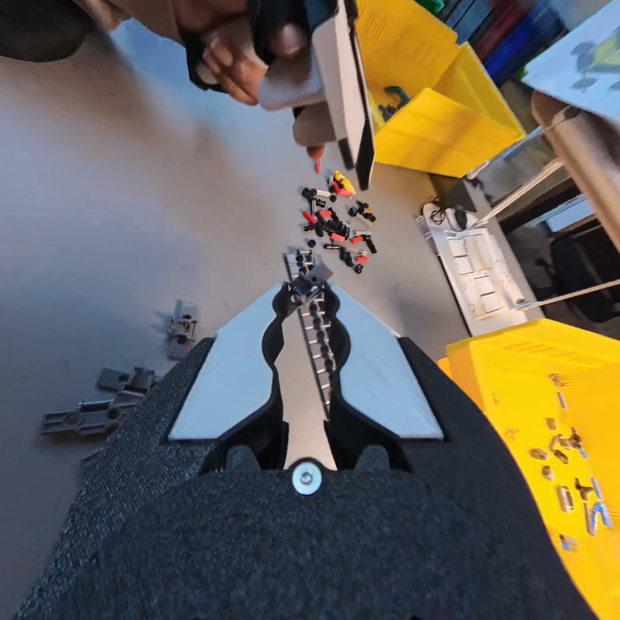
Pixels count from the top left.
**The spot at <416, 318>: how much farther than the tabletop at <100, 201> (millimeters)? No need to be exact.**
115

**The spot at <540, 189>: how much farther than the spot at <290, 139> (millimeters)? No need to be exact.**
1674

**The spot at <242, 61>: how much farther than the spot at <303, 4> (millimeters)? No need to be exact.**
43

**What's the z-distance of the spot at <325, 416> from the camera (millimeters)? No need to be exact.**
200

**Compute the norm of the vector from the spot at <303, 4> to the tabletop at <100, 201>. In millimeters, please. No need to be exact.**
169

